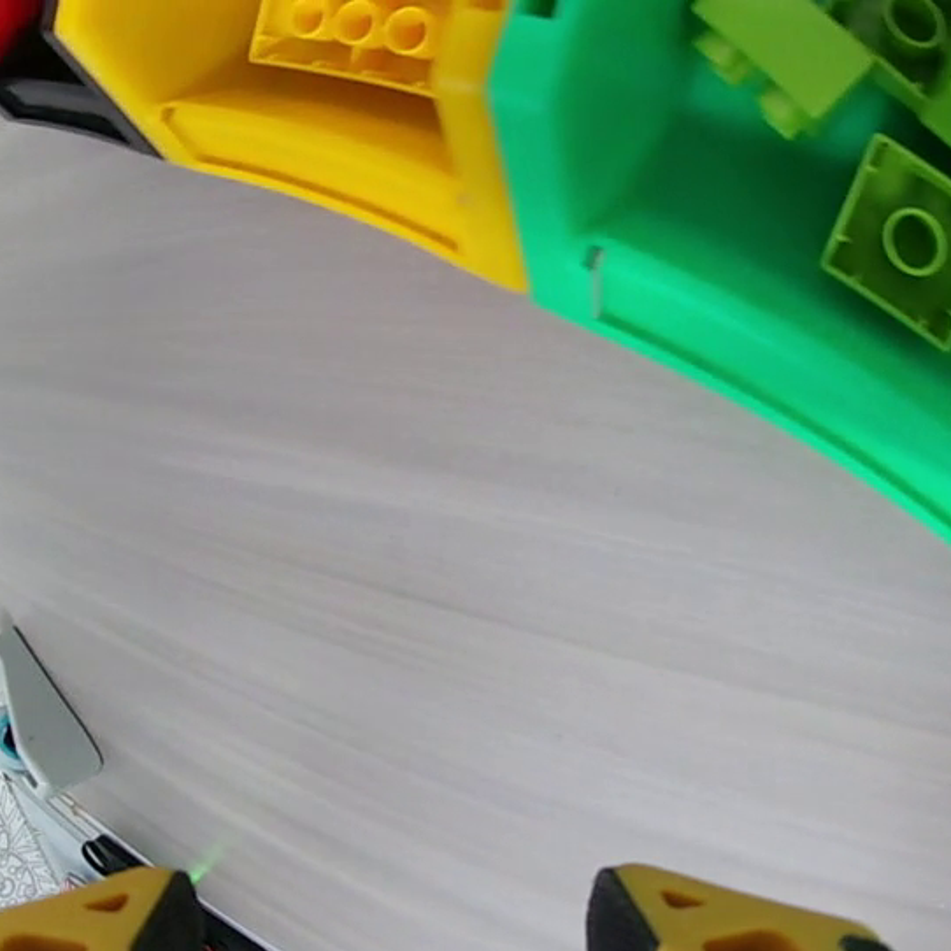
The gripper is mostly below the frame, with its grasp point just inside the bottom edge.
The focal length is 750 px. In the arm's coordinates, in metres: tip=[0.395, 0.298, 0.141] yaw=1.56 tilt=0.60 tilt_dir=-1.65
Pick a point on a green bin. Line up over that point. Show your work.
Green bin: pixel (762, 386)
Spot straight below the gripper: (684, 557)
Gap right in the image ≈ 0.018 m
Gap up in the image ≈ 0.055 m
Image right, in the arm's axes = (cos(yaw), sin(yaw)) = (cos(1.56), sin(1.56)) = (0.011, 1.000)
Image up, in the arm's axes = (-sin(yaw), cos(yaw)) = (-1.000, 0.011)
Move = gap right × image right + gap up × image up = 0.018 × (0.011, 1.000) + 0.055 × (-1.000, 0.011) = (-0.055, 0.019) m
Target = tip + move = (0.395, 0.298) + (-0.055, 0.019) = (0.340, 0.317) m
Length of the move = √((-0.055)² + 0.019²) = 0.058 m
Lined up to begin with (within 0.02 m)? 0.058 ≥ 0.02, so no
